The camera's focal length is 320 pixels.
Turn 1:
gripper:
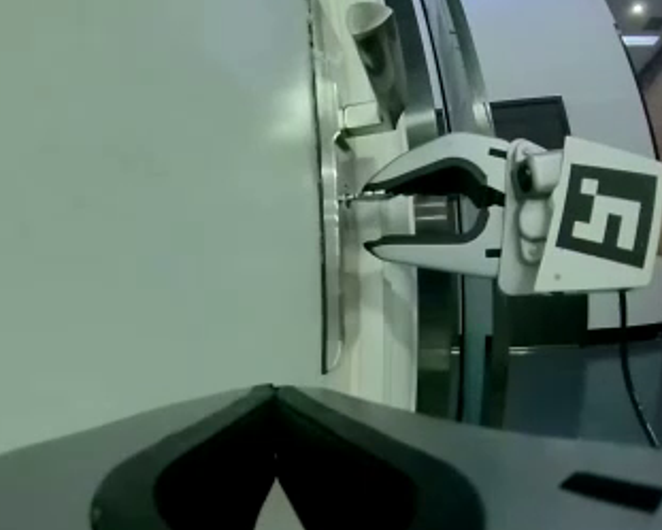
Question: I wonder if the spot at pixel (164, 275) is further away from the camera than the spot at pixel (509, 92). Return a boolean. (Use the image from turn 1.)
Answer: False

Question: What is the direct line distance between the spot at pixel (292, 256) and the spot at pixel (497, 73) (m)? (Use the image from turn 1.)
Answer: 3.621

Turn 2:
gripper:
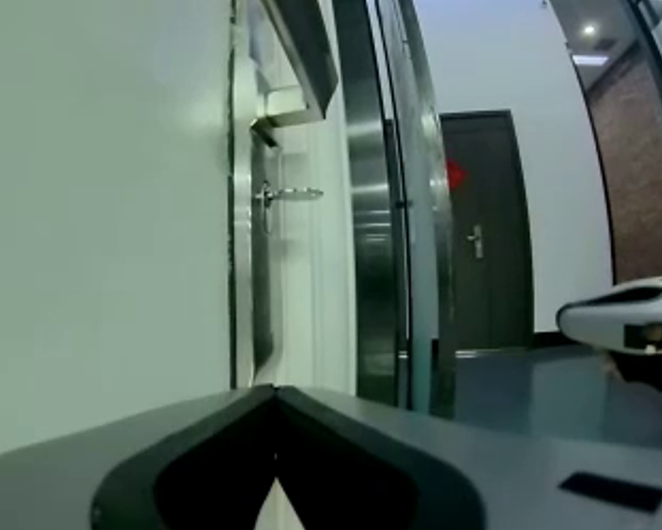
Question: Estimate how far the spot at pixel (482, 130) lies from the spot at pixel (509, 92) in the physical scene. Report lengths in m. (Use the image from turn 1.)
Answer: 2.991

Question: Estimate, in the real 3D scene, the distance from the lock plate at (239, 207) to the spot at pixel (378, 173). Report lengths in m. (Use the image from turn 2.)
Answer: 0.405

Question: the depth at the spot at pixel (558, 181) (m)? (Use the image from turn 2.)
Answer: 2.921

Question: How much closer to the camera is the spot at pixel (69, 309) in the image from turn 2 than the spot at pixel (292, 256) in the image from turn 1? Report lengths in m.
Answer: 0.112

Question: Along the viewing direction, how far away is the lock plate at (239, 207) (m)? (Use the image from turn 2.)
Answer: 0.193

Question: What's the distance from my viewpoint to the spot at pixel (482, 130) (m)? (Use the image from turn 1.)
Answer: 0.578

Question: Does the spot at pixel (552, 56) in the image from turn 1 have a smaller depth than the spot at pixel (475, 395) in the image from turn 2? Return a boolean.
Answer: False

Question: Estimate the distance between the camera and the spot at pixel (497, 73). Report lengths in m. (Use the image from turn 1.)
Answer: 2.780

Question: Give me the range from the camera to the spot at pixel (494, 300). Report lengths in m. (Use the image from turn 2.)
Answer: 3.000

